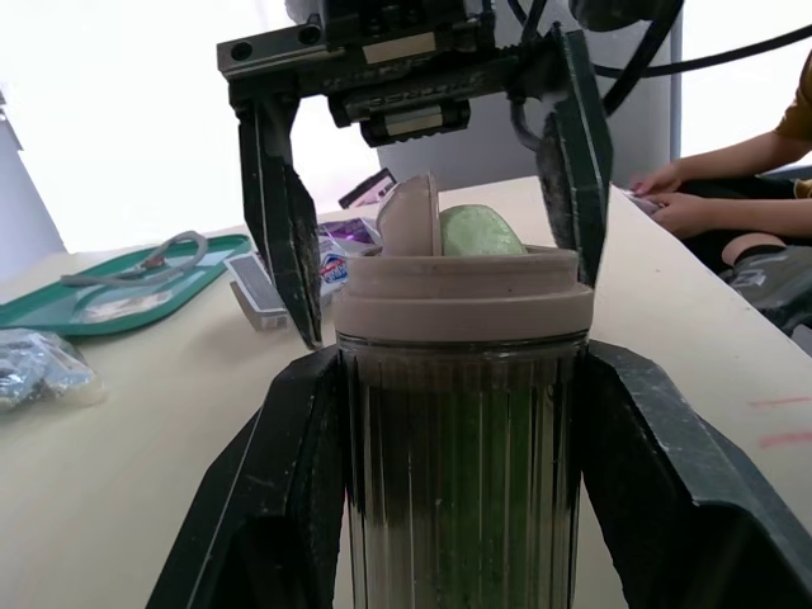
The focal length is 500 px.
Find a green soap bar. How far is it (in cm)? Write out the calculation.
Location: (472, 229)
Edges: (442, 231), (511, 229)
Size in the image = √((511 − 442)² + (231 − 229)²) = 69 px
Physical size ≈ 1.3 cm
Depth = focal length × physical size ÷ size in the image = 500 × 1.3 ÷ 69 = 9.4 cm
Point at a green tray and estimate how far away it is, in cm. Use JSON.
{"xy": [97, 310], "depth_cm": 46.5}
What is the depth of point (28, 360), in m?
0.341
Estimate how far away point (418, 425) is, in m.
0.075
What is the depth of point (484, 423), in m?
0.074
